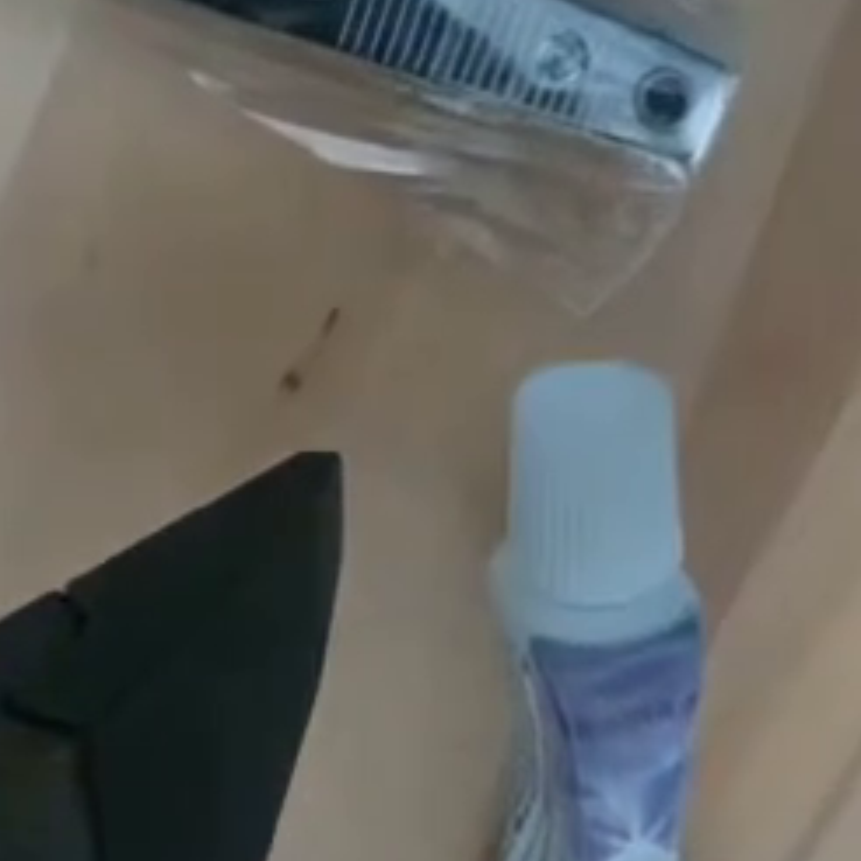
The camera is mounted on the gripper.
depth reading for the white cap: 10.5 centimeters.
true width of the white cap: 1.6 centimeters.
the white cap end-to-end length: 2.2 centimeters.
